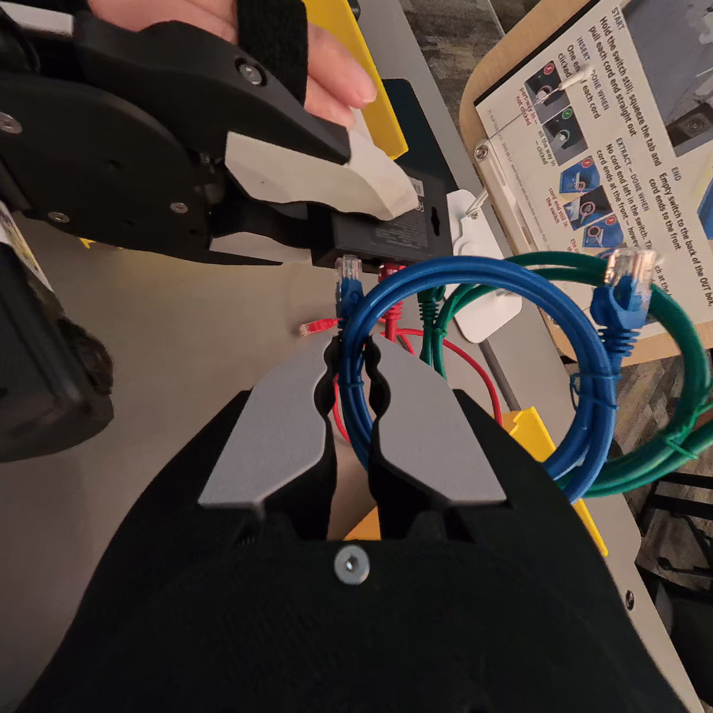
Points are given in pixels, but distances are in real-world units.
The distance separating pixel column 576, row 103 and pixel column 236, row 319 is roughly 370 millimetres.
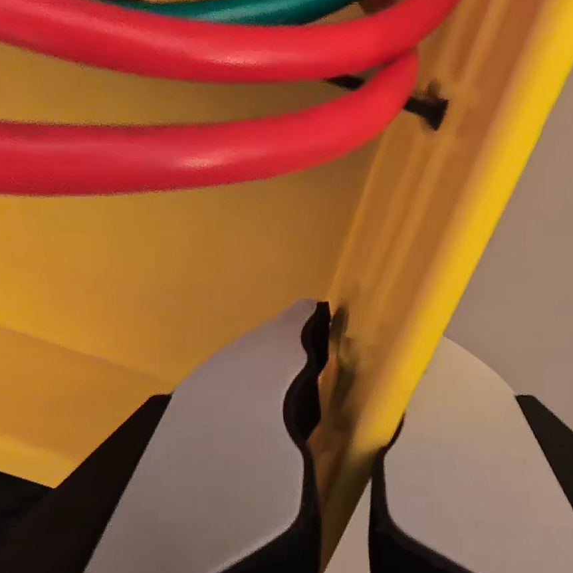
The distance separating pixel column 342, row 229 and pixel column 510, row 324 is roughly 68 millimetres.
